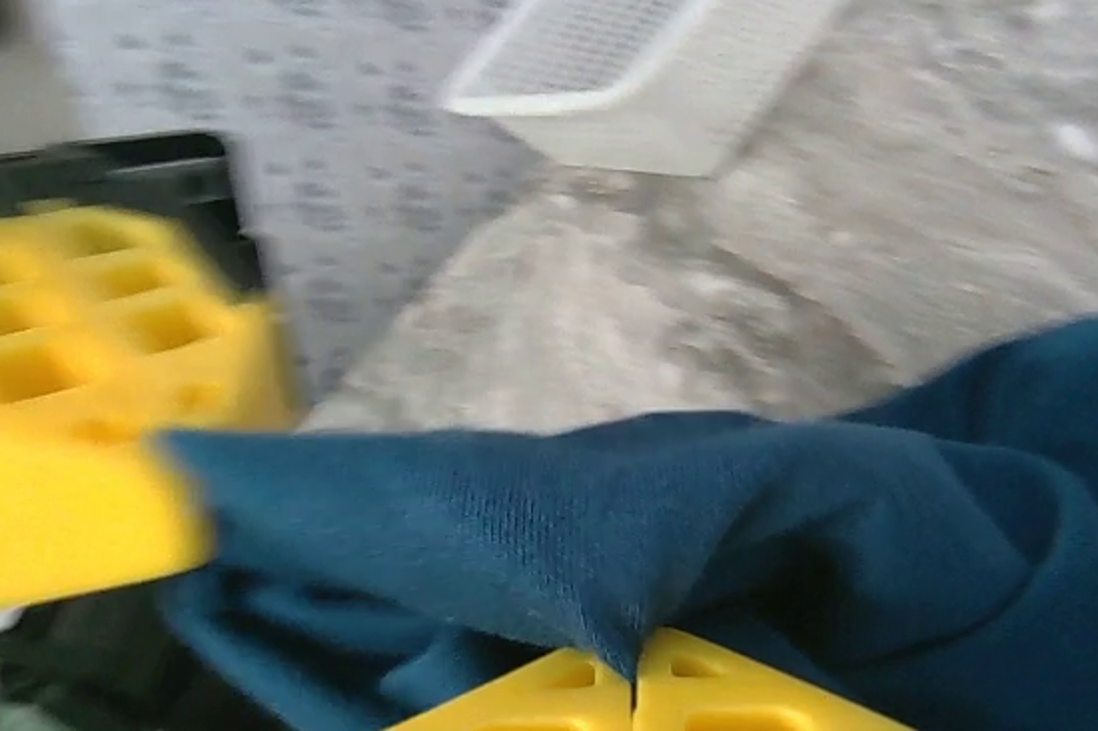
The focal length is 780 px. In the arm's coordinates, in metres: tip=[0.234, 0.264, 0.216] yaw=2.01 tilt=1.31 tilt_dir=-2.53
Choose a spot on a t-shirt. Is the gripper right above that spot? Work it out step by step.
T-shirt: at (581, 516)
Spot straight below the gripper: (632, 671)
Offset right in the picture: about 0.006 m, ignoring height (the point only appears left of the landing spot because of the viewpoint)
Offset up in the picture: about 0.008 m
Picture right, in the arm's axes = (cos(yaw), sin(yaw)) = (cos(2.01), sin(2.01)) = (-0.425, 0.905)
Picture up, in the arm's axes = (-sin(yaw), cos(yaw)) = (-0.905, -0.425)
Move = offset right * picture right + offset up * picture up = 0.006 * (-0.425, 0.905) + 0.008 * (-0.905, -0.425) = (-0.010, 0.002) m
Target = tip + move = (0.234, 0.264) + (-0.010, 0.002) = (0.224, 0.266) m
Distance to move = sqrt((-0.010)^2 + 0.002^2) = 0.010 m
Lined up (within 0.02 m)? 0.010 < 0.02, so yes
